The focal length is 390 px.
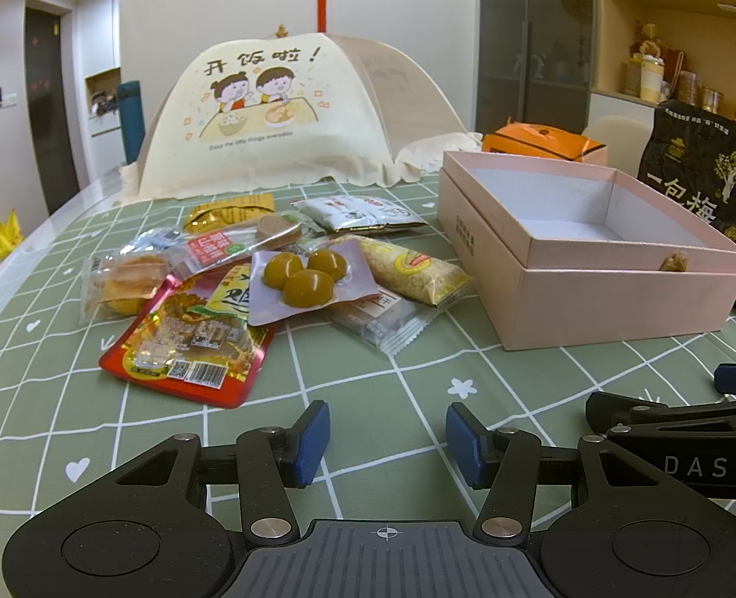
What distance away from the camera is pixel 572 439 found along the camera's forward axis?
0.149 meters

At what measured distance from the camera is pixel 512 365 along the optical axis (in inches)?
7.58

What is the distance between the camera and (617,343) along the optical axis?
0.667 ft

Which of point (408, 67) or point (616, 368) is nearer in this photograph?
point (616, 368)

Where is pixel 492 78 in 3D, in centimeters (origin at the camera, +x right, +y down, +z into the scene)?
(62.3, -114.7, 170.7)

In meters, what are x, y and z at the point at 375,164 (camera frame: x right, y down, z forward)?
(0.009, -0.168, 0.469)

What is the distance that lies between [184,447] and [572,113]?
5.509 ft

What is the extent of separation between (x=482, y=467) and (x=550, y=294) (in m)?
0.122

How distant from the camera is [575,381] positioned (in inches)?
7.08

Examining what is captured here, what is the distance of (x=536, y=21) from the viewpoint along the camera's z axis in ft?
4.244

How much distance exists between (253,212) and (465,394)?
256 millimetres

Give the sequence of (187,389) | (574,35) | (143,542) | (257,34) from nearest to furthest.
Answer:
(143,542), (187,389), (574,35), (257,34)

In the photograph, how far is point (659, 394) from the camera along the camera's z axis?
166 millimetres

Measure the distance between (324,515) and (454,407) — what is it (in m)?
0.062

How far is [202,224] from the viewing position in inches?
12.88

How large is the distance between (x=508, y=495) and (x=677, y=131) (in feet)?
1.447

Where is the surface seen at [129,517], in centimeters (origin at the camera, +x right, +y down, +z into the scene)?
(-4.6, 4.0, 5.5)

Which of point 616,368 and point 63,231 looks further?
point 63,231

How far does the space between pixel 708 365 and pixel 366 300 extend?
231 mm

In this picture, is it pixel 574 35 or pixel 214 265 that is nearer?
pixel 214 265

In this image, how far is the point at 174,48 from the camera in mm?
1402

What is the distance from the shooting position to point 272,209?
0.365 metres

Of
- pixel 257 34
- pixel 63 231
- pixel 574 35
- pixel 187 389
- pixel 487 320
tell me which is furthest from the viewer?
pixel 257 34
